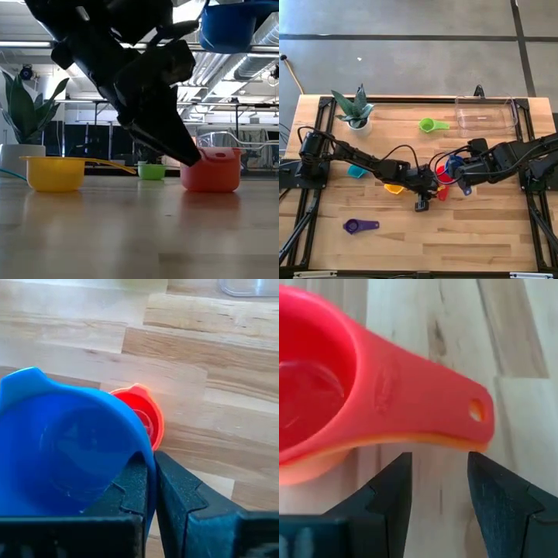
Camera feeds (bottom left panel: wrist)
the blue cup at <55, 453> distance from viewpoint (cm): 12.9
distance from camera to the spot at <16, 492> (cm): 11.4
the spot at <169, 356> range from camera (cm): 33.6
